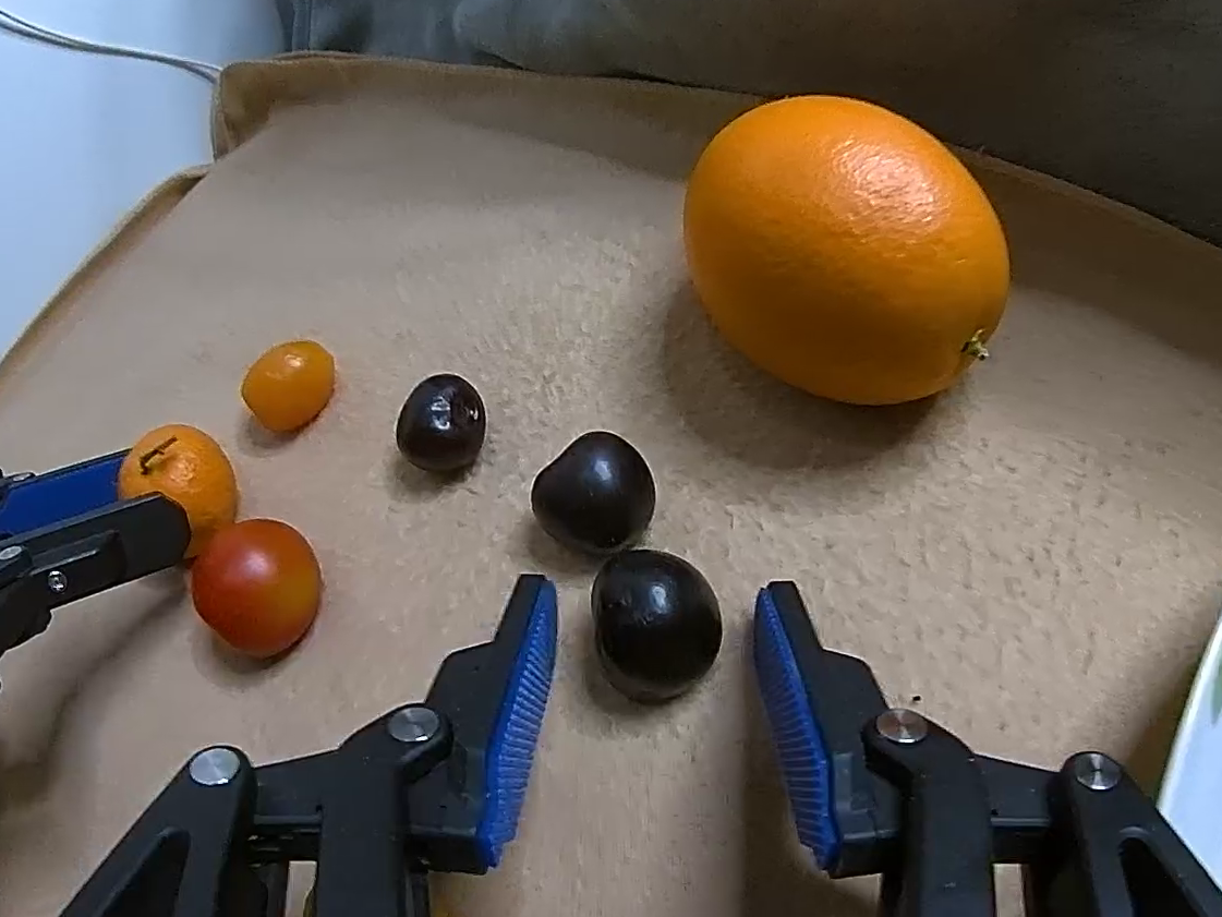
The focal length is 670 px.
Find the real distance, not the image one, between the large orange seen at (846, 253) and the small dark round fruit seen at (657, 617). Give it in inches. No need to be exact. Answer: 3 inches.
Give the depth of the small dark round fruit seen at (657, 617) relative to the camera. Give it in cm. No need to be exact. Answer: 11 centimetres.
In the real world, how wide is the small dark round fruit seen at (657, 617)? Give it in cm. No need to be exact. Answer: 2 centimetres.
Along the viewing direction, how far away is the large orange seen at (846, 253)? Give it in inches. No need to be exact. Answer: 4 inches.
